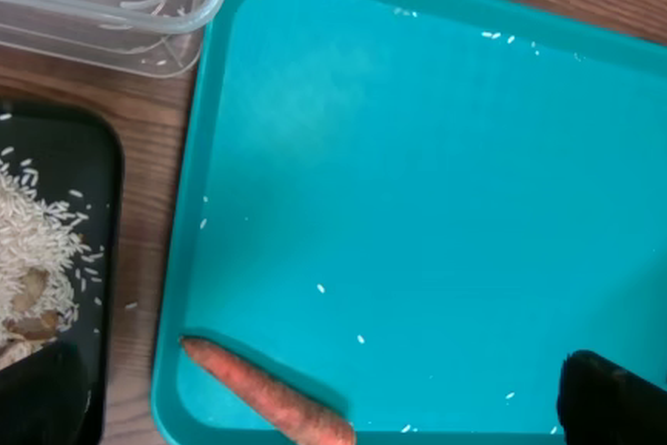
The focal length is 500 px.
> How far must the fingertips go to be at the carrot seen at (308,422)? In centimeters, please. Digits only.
22.7
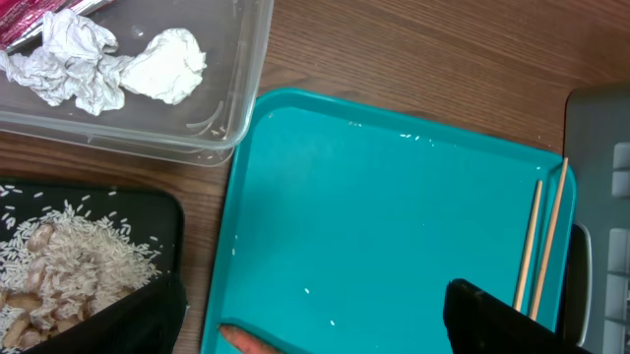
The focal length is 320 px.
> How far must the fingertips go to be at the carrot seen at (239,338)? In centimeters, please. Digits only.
23.6
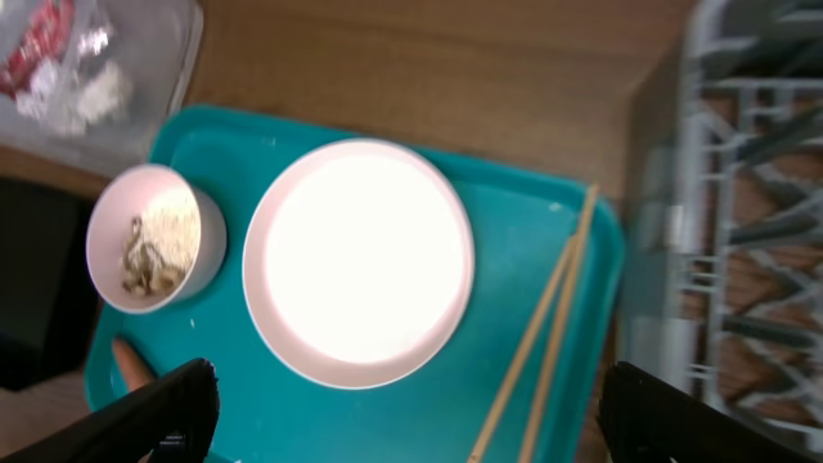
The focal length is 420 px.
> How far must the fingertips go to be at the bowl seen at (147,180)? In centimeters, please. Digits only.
36.0
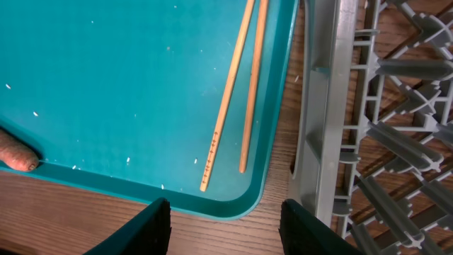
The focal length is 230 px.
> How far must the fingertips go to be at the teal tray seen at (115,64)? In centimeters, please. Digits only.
21.5
